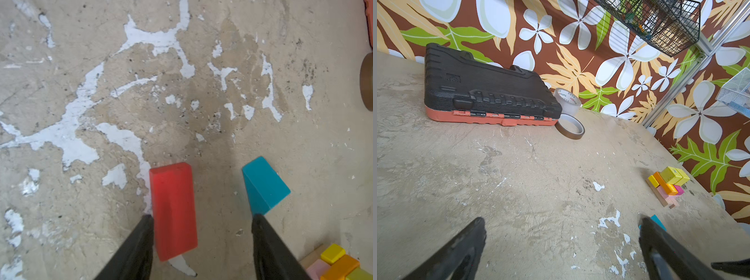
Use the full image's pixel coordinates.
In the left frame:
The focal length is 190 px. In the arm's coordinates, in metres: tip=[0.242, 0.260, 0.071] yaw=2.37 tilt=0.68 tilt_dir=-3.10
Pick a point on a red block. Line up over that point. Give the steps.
Red block: pixel (174, 213)
Spot straight below the gripper: (168, 194)
Gap right in the image ≈ 0.004 m
Gap up in the image ≈ -0.013 m
Image right, in the arm's axes = (cos(yaw), sin(yaw)) = (cos(2.37), sin(2.37)) = (-0.717, 0.697)
Image up, in the arm's axes = (-sin(yaw), cos(yaw)) = (-0.697, -0.717)
Move = gap right × image right + gap up × image up = 0.004 × (-0.717, 0.697) + (-0.013) × (-0.697, -0.717) = (0.006, 0.012) m
New position = tip + move = (0.242, 0.260) + (0.006, 0.012) = (0.248, 0.272) m
Length of the move = √(0.006² + 0.012²) = 0.013 m
Lined up before the move (within 0.02 m)? 0.013 < 0.02, so yes
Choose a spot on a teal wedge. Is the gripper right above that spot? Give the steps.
Teal wedge: pixel (264, 186)
Spot straight below the gripper: (168, 194)
Gap right in the image ≈ 0.093 m
Gap up in the image ≈ -0.009 m (measured parallel to the ground, though from here the point appears above the landing spot)
Image right, in the arm's axes = (cos(yaw), sin(yaw)) = (cos(2.37), sin(2.37)) = (-0.717, 0.697)
Image up, in the arm's axes = (-sin(yaw), cos(yaw)) = (-0.697, -0.717)
Move = gap right × image right + gap up × image up = 0.093 × (-0.717, 0.697) + (-0.009) × (-0.697, -0.717) = (-0.060, 0.071) m
New position = tip + move = (0.242, 0.260) + (-0.060, 0.071) = (0.182, 0.331) m
Length of the move = √((-0.060)² + 0.071²) = 0.093 m
Lined up (within 0.02 m)? 0.093 ≥ 0.02, so no
